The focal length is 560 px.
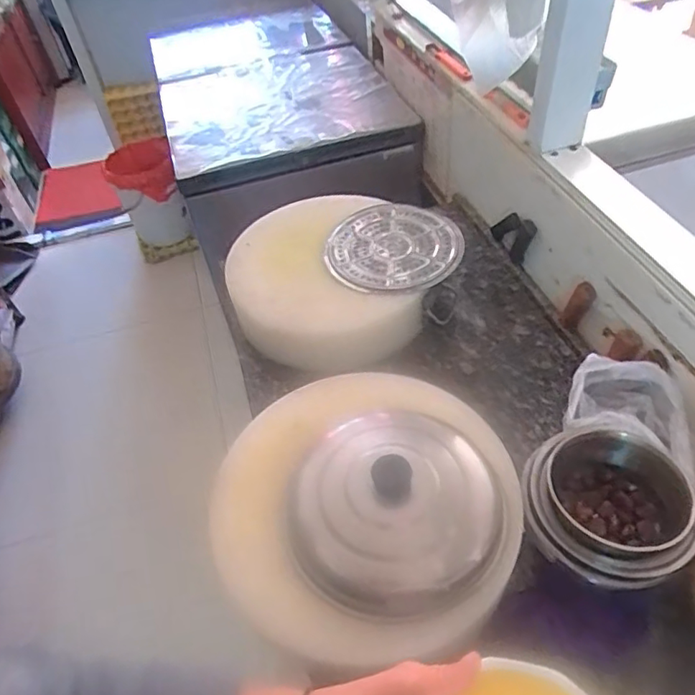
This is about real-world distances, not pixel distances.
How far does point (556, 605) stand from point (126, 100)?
221.3 centimetres

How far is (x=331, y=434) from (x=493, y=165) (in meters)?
0.76

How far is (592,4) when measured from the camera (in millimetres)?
772

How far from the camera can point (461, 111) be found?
116.9 cm

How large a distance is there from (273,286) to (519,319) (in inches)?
17.41

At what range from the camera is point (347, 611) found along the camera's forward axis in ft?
2.02

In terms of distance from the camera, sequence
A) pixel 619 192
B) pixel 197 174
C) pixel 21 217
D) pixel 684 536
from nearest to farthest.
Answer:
pixel 684 536 → pixel 619 192 → pixel 197 174 → pixel 21 217

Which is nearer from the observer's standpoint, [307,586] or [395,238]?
[307,586]

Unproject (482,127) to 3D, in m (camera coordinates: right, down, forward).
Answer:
(0.278, -0.453, 1.153)

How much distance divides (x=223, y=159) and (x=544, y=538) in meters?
1.00

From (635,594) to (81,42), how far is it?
233.2 cm

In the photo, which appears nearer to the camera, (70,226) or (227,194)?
(227,194)

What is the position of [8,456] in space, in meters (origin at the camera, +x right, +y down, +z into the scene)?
(-1.107, 0.358, 1.833)

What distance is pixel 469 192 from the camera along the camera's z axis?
130.9 cm

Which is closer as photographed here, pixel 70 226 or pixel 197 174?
pixel 197 174

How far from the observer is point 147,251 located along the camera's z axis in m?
2.33

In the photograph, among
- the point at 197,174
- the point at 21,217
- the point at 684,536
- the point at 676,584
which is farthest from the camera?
the point at 21,217

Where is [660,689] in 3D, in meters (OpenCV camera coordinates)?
(0.346, 0.378, 0.620)

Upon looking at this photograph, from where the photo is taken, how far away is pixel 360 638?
601 mm

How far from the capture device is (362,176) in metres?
1.41

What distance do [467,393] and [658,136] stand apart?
2.287 ft

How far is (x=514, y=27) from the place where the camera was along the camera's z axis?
2.843ft

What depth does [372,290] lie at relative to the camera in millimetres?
941
